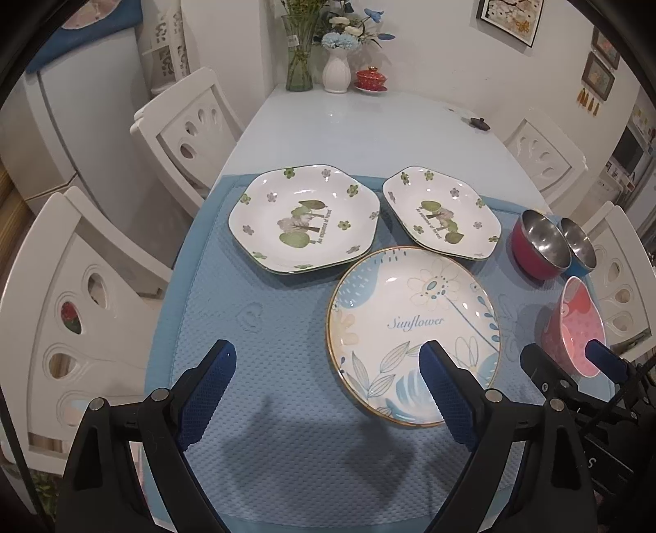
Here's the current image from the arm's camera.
Input: Roughly how far is the surface at (438, 107) from the blue mat seen at (262, 328) in the actual scene?
1. 858 millimetres
2. 539 millimetres
Output: 1
Input: Find which of the blue mat seen at (262, 328) and the white table seen at (349, 119) lies farther from the camera.
1. the white table
2. the blue mat
Output: 1
Input: How much farther off is the surface at (438, 107) than the surface at (135, 272)?
1. 228 millimetres
2. 338 millimetres
Output: 2
Input: The surface at (452, 424) and the surface at (235, 231): which one is nearer to the camera?
1. the surface at (235, 231)
2. the surface at (452, 424)
Output: 2
Input: depth check: the surface at (308, 338) beyond the surface at (181, 390)?
1. No
2. Yes
Output: 2
Input: What's the depth to the surface at (338, 111)?
1. 541 millimetres
2. 134 millimetres
3. 67 millimetres
4. 269 millimetres
Output: 1
